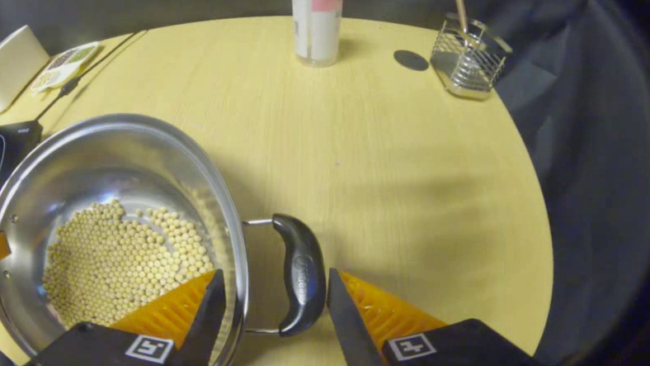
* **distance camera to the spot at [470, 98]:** 33.4 cm
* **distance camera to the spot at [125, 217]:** 20.4 cm
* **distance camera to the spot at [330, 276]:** 15.0 cm
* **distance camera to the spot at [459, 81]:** 30.1 cm
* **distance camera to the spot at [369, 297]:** 11.8 cm
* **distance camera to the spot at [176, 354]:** 5.9 cm
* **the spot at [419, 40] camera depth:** 40.1 cm
